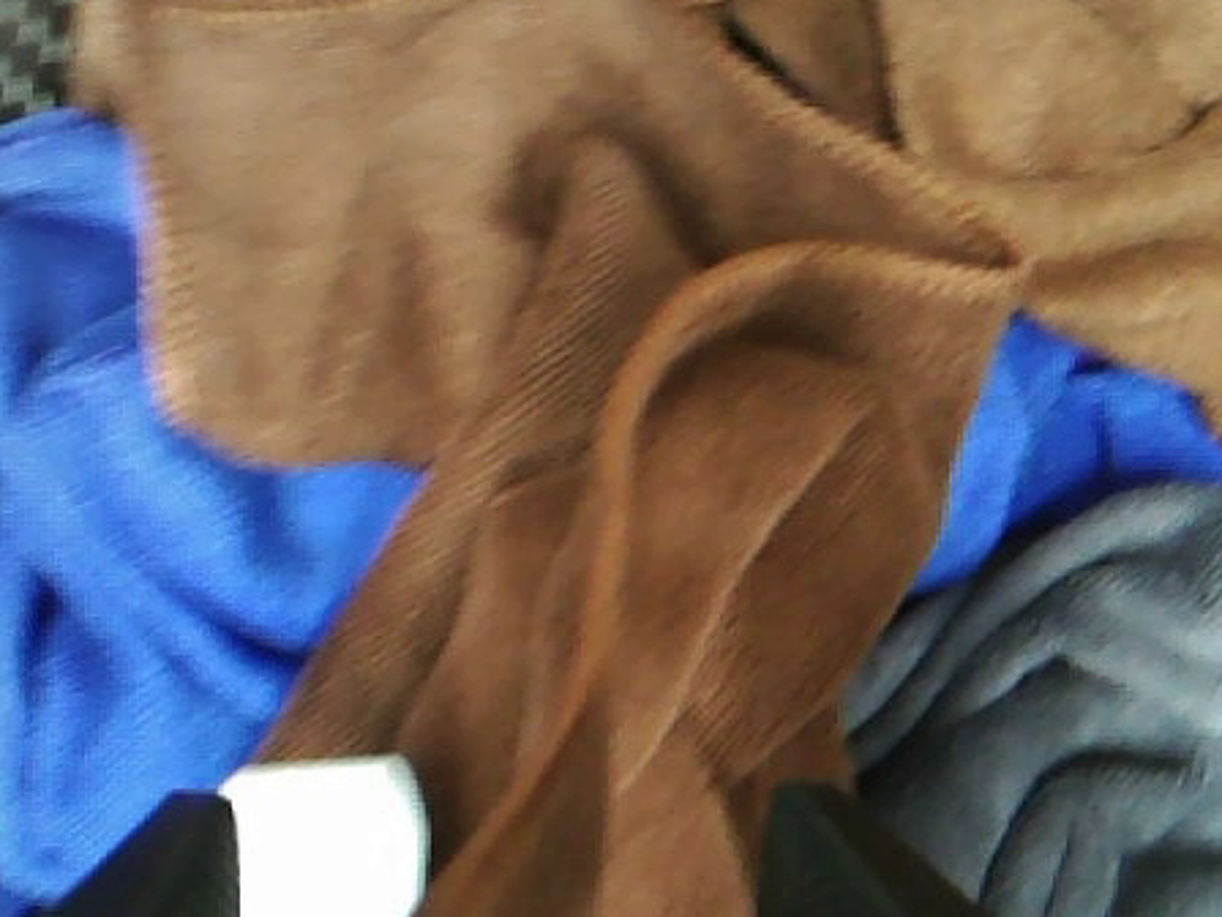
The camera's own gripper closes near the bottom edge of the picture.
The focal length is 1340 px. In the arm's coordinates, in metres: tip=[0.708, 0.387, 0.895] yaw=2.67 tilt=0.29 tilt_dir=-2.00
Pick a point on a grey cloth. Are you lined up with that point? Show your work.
Grey cloth: at (1114, 705)
Spot straight below the gripper: (490, 778)
Gap right in the image ~ 0.102 m
Gap up in the image ~ -0.001 m
Image right, in the arm's axes = (cos(yaw), sin(yaw)) = (cos(2.67), sin(2.67)) = (-0.891, 0.454)
Image up, in the arm's axes = (-sin(yaw), cos(yaw)) = (-0.454, -0.891)
Move = gap right * image right + gap up * image up = 0.102 * (-0.891, 0.454) + (-0.001) * (-0.454, -0.891) = (-0.090, 0.047) m
New position = tip + move = (0.708, 0.387) + (-0.090, 0.047) = (0.618, 0.434) m
Distance to move = sqrt((-0.090)**2 + 0.047**2) = 0.102 m
Lined up (within 0.02 m)? 0.102 >= 0.02, so no
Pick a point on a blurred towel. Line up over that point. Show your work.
Blurred towel: at (636, 705)
Spot straight below the gripper: (490, 778)
Gap right in the image ~ 0.019 m
Gap up in the image ~ 0.006 m
Image right, in the arm's axes = (cos(yaw), sin(yaw)) = (cos(2.67), sin(2.67)) = (-0.891, 0.454)
Image up, in the arm's axes = (-sin(yaw), cos(yaw)) = (-0.454, -0.891)
Move = gap right * image right + gap up * image up = 0.019 * (-0.891, 0.454) + 0.006 * (-0.454, -0.891) = (-0.020, 0.003) m
New position = tip + move = (0.708, 0.387) + (-0.020, 0.003) = (0.688, 0.390) m
Distance to move = sqrt((-0.020)**2 + 0.003**2) = 0.02022 m
Already lined up (within 0.02 m)? 0.02022 >= 0.02, so no
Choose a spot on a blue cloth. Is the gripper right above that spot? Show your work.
Blue cloth: at (66, 648)
Spot straight below the gripper: (490, 778)
Gap right in the image ~ -0.066 m
Gap up in the image ~ 0.006 m
Image right, in the arm's axes = (cos(yaw), sin(yaw)) = (cos(2.67), sin(2.67)) = (-0.891, 0.454)
Image up, in the arm's axes = (-sin(yaw), cos(yaw)) = (-0.454, -0.891)
Move = gap right * image right + gap up * image up = -0.066 * (-0.891, 0.454) + 0.006 * (-0.454, -0.891) = (0.056, -0.035) m
New position = tip + move = (0.708, 0.387) + (0.056, -0.035) = (0.764, 0.352) m
Distance to move = sqrt(0.056**2 + (-0.035)**2) = 0.066 m
Lined up (within 0.02 m)? 0.066 >= 0.02, so no
